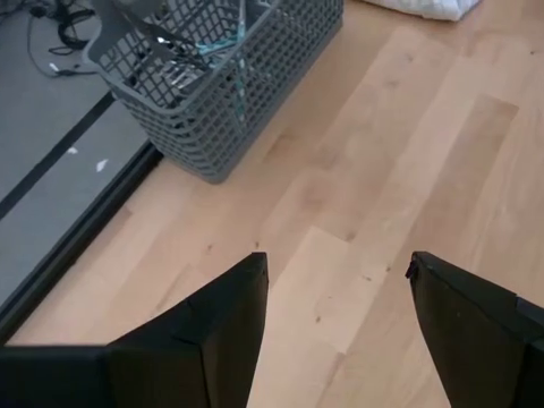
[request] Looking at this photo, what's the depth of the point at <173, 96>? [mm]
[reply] 421 millimeters
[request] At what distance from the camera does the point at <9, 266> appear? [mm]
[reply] 1437 millimeters
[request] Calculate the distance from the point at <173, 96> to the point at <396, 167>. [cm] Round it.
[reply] 26 centimeters
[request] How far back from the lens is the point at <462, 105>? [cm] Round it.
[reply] 43 centimeters
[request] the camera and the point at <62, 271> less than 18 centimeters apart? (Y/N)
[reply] N
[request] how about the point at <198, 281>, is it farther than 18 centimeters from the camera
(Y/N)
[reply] Y
